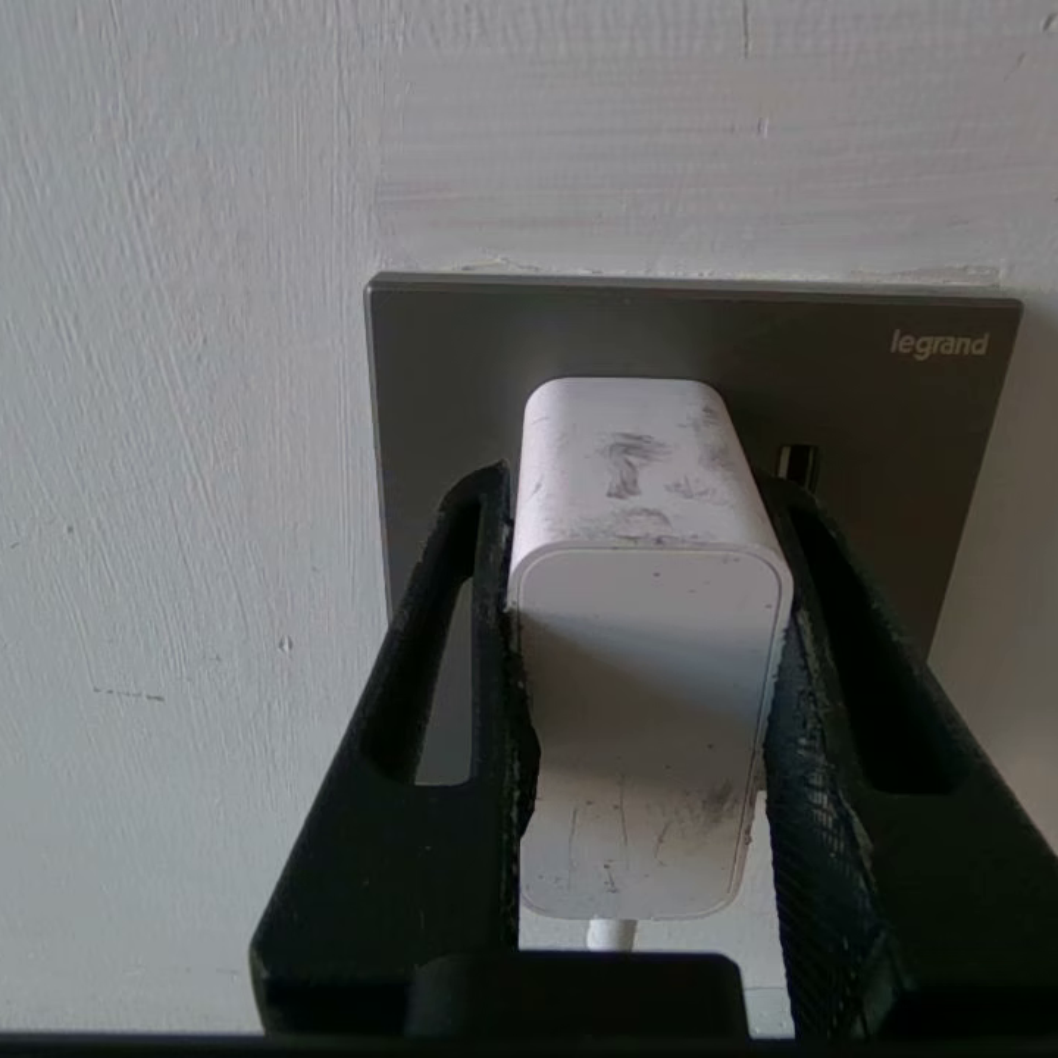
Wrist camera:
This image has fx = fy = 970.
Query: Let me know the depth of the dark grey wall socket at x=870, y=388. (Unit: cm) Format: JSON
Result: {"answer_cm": 13.4}
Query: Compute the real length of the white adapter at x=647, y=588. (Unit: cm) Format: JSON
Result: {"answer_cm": 6.9}
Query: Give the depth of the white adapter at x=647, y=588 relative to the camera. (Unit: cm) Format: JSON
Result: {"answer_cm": 9.6}
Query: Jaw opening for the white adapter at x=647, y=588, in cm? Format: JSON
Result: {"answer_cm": 2.7}
